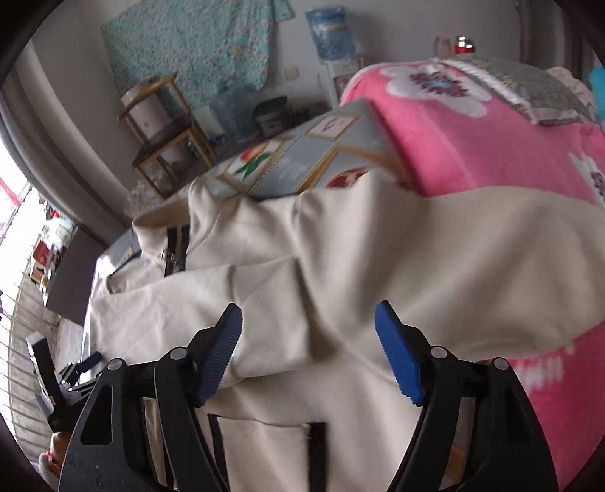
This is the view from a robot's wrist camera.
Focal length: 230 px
How far from the camera would you say pixel (x=399, y=251) is, in mm?
Roughly 208 mm.

How much farther away does pixel (x=140, y=258) sit than pixel (x=466, y=222), in mm?
Roughly 164 mm.

How far off is pixel (x=399, y=251) from pixel (x=259, y=234), in mm?
Roughly 170 mm.

Camera distance of pixel (x=304, y=135), in mm?
Roughly 381 mm.

What depth does the camera see pixel (x=259, y=234) at, in mm?
Roughly 289 mm.

